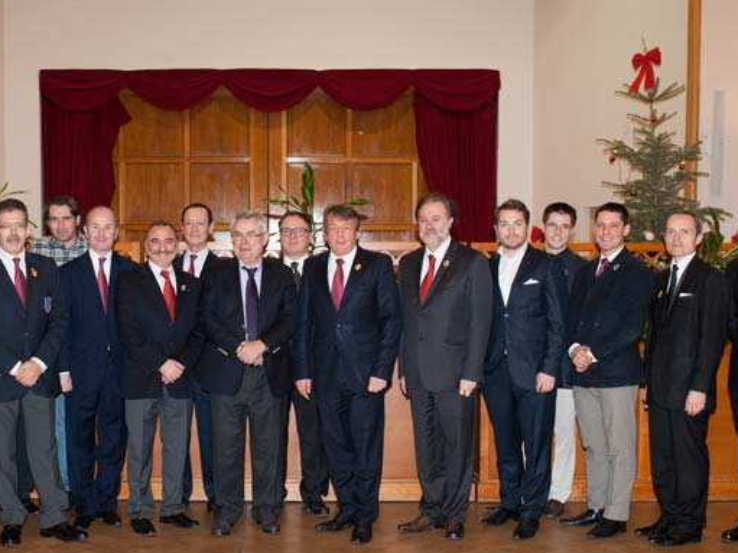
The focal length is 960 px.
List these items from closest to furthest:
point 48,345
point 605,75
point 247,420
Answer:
point 48,345 → point 247,420 → point 605,75

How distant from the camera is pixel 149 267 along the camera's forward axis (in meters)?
4.56

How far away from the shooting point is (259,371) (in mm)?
4573

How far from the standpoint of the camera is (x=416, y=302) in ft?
15.0

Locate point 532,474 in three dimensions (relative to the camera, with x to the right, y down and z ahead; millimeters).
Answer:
(780, 949, 4661)

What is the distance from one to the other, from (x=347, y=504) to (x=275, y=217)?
4.85 metres

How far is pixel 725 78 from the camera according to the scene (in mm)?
7880

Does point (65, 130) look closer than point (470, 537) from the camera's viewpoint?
No

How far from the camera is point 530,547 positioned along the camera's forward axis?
4403 millimetres

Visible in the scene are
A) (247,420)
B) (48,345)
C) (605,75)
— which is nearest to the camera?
(48,345)

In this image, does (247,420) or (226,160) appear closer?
(247,420)

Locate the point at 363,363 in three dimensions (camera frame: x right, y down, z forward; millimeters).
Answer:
(-28, 404, 4494)

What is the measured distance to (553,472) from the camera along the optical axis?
5.18 meters

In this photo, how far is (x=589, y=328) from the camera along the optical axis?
465cm

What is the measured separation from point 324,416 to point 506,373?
91 centimetres

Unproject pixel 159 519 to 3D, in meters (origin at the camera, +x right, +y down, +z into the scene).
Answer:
(-1.04, 1.20, 4.70)

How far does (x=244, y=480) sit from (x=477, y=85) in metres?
6.68

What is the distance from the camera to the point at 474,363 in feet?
14.7

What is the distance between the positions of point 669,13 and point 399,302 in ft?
16.1

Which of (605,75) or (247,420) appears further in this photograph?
(605,75)

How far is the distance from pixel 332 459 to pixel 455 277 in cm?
104

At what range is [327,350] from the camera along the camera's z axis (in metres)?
4.52

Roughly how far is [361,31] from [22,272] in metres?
7.04
